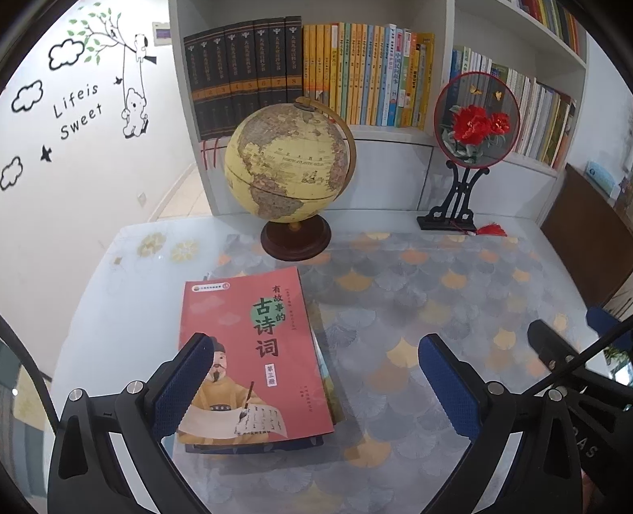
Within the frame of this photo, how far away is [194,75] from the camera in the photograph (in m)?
0.33

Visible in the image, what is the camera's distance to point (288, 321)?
0.961ft

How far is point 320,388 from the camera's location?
233mm

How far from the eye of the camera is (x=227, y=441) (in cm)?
18.9

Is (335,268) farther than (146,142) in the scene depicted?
No

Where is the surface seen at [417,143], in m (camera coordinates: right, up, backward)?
(0.209, 0.237, -0.444)

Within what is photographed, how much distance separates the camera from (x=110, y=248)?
492 millimetres

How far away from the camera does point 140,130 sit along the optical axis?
4.601 feet

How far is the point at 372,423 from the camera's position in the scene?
25.0 centimetres

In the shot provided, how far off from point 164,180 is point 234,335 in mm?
2207

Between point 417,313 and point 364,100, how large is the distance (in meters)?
0.41

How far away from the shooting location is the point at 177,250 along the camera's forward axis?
0.48 m

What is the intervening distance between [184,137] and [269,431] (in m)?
2.79

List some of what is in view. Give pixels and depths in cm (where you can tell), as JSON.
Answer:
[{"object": "table", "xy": [96, 317]}, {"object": "globe", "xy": [288, 177], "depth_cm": 29.6}]

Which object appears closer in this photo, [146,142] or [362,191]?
[362,191]

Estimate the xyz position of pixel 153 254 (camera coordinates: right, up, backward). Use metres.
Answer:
(-0.372, 0.008, -0.475)

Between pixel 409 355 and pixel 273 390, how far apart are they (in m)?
0.20

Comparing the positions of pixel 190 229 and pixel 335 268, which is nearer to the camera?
pixel 335 268
